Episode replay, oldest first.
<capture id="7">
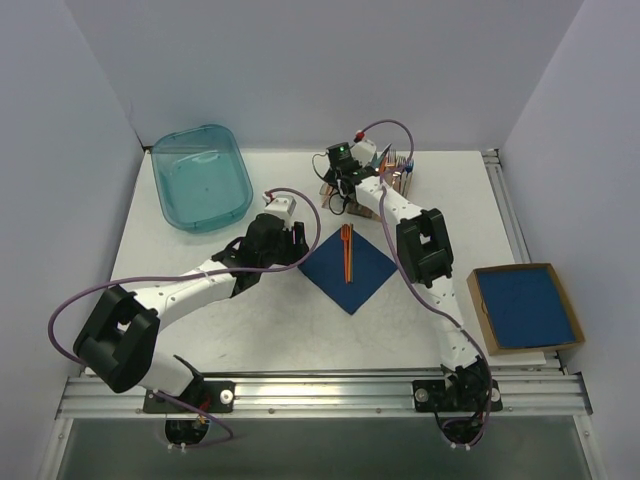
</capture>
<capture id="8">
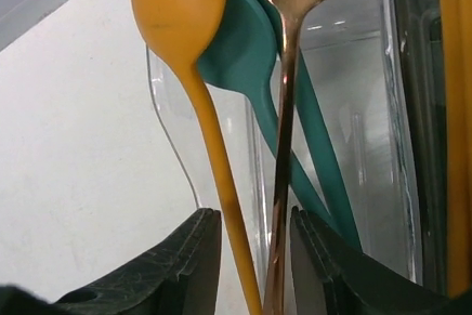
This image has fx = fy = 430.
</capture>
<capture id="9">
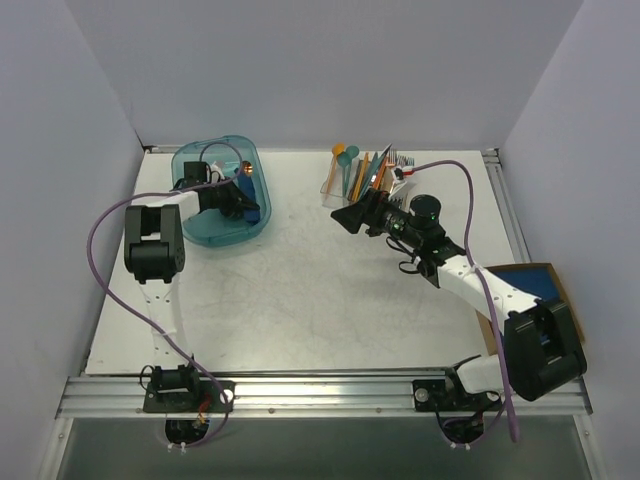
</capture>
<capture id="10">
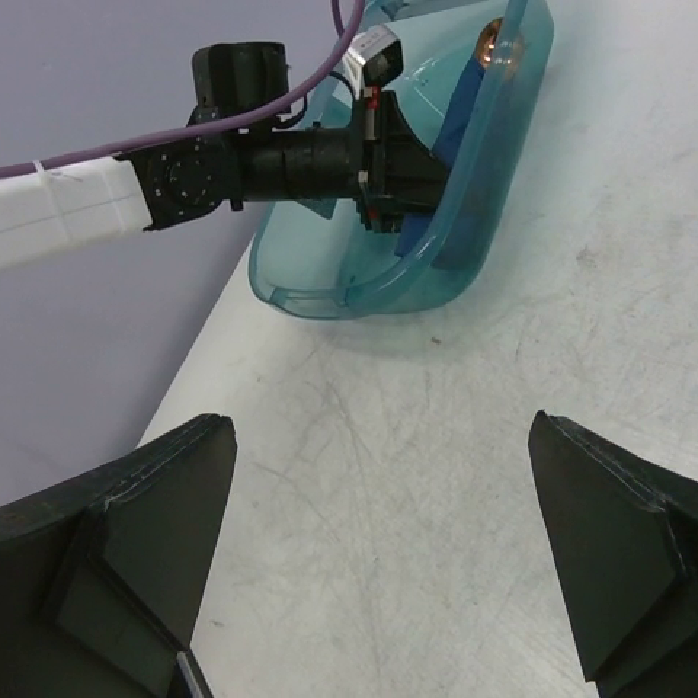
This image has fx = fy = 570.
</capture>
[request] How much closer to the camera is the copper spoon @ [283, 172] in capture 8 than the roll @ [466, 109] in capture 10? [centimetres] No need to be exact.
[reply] 32
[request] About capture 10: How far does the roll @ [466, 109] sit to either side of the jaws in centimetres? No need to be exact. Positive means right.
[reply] +7
